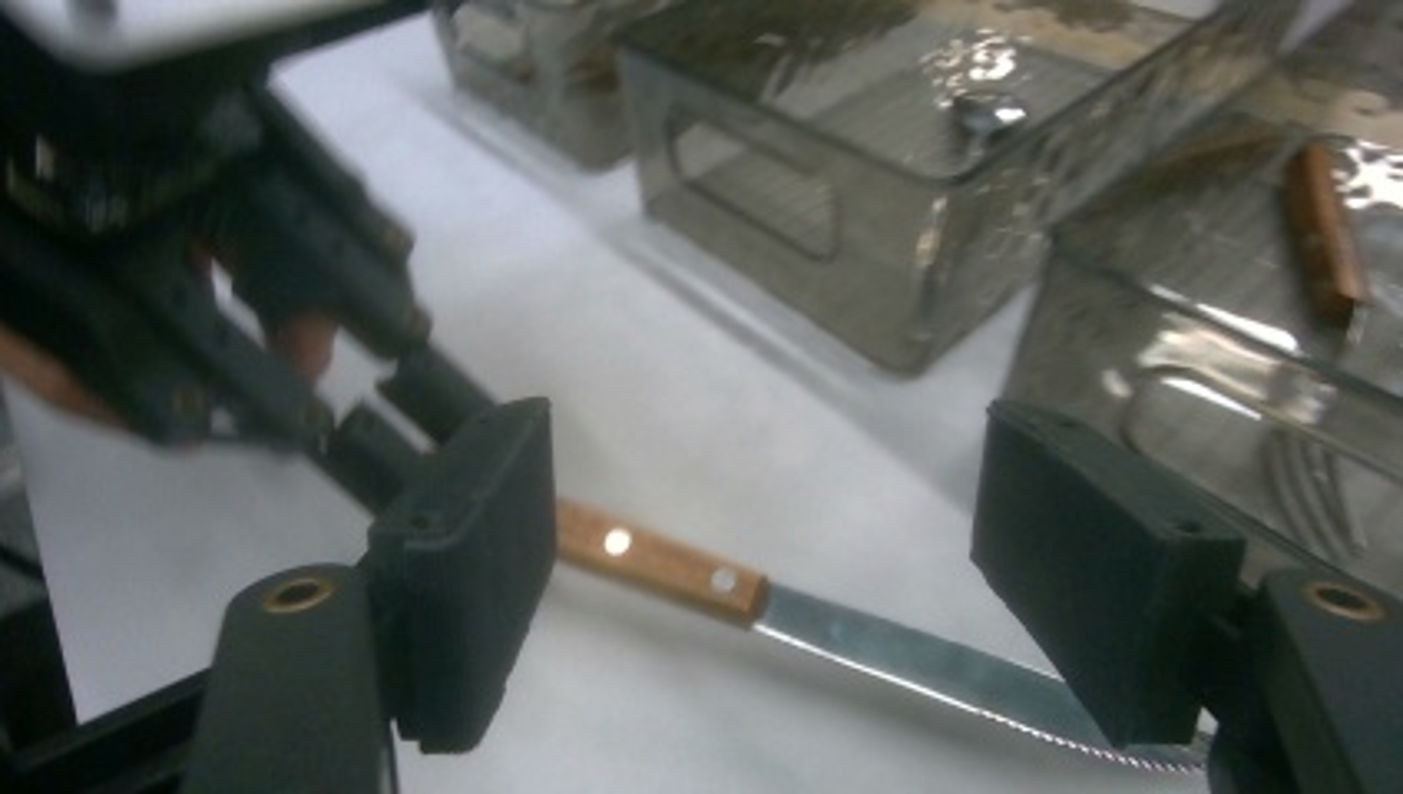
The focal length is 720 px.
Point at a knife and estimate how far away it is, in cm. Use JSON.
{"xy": [977, 683], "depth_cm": 15.9}
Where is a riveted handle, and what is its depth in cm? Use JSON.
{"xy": [607, 544], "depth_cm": 17.8}
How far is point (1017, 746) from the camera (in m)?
0.17
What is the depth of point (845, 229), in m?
0.22
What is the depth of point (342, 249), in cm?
17.3
